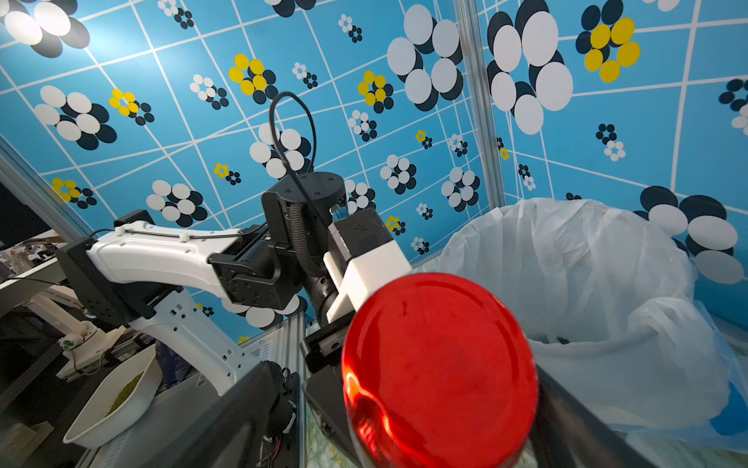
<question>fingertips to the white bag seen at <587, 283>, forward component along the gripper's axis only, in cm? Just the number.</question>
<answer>23.7</answer>
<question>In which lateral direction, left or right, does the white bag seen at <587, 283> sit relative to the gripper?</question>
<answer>right</answer>
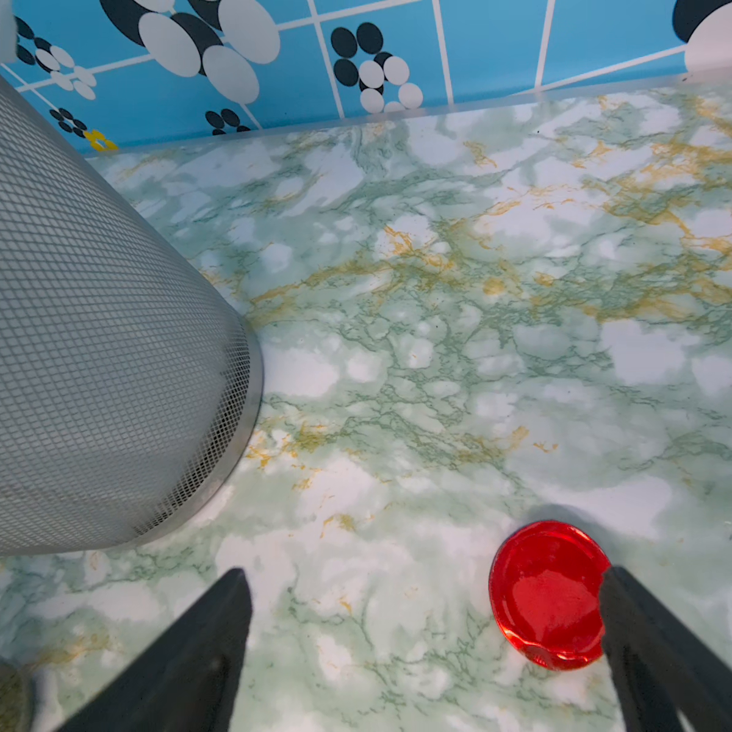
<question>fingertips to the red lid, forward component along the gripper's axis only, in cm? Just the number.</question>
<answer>6.9</answer>
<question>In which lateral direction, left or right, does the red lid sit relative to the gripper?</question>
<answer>right</answer>
